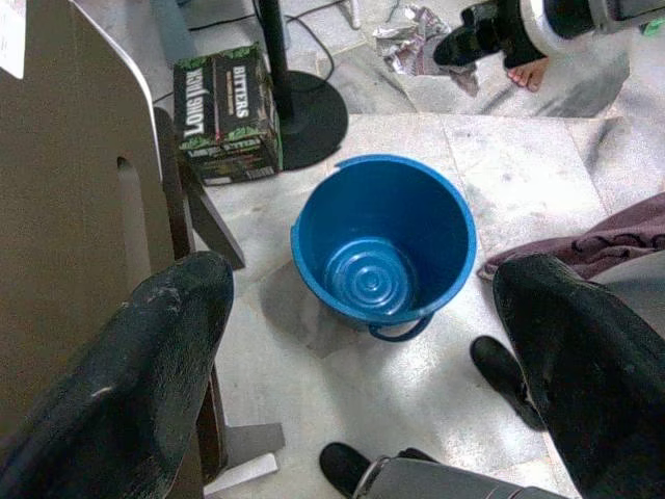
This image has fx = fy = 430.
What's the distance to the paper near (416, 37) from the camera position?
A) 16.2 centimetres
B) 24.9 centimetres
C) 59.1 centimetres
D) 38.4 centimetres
D) 38.4 centimetres
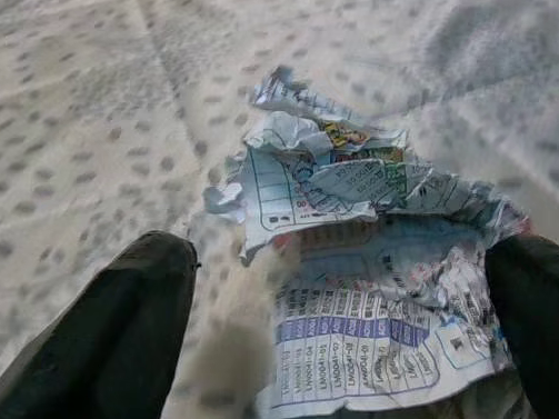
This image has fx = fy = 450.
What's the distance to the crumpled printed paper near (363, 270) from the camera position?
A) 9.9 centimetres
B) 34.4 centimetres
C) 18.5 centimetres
A) 9.9 centimetres
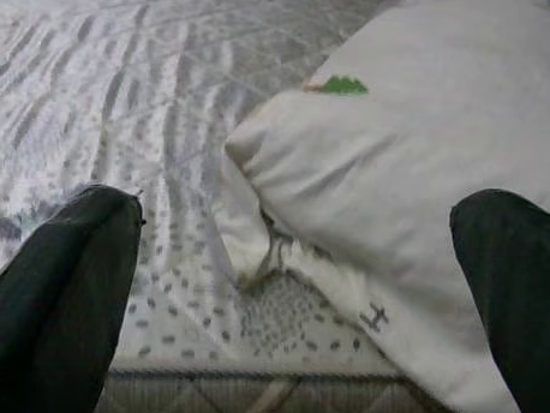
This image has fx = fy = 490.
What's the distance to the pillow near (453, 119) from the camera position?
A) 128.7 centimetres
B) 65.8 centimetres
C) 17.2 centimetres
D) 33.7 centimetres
D) 33.7 centimetres
